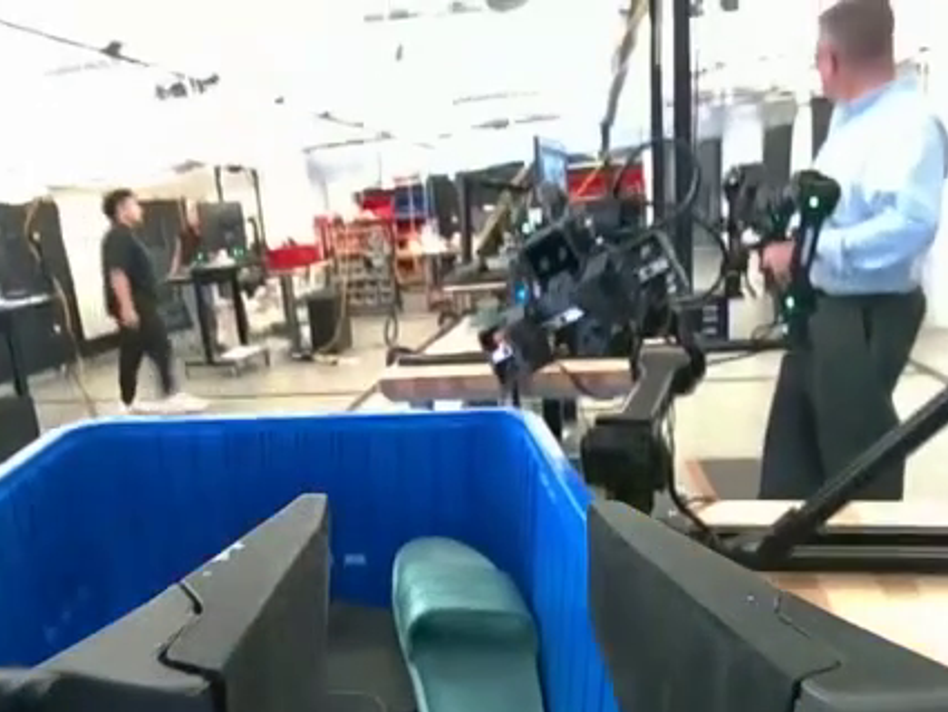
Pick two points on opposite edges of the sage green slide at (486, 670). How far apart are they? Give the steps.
True span ≈ 9.2 cm
Edge pixels: (413, 685), (536, 661)
Apparent span = sqrt((536 - 413)^2 + (685 - 661)^2) = 125 px
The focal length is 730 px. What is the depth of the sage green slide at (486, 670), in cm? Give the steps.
Depth = focal length * true span / apparent span = 730 * 9.2 / 125 = 53.7 cm
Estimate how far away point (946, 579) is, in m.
0.690
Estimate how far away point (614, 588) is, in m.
0.092
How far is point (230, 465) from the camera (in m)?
0.695
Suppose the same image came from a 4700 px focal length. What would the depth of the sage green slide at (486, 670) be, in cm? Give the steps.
Depth = focal length * true span / apparent span = 4700 * 9.2 / 125 = 345.9 cm
